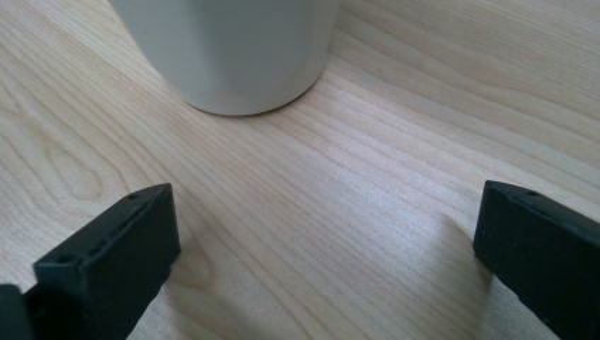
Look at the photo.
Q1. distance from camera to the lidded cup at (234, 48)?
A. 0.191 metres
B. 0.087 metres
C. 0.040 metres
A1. B.

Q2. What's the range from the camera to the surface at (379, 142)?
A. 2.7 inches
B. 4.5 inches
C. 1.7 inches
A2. B.

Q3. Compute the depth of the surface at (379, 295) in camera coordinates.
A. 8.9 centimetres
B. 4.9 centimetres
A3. A.

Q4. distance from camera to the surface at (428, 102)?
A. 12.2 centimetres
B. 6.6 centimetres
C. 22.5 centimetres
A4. A.

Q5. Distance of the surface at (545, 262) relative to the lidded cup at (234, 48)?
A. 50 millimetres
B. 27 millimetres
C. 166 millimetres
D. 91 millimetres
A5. D.

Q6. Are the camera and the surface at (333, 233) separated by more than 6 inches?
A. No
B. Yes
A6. A.

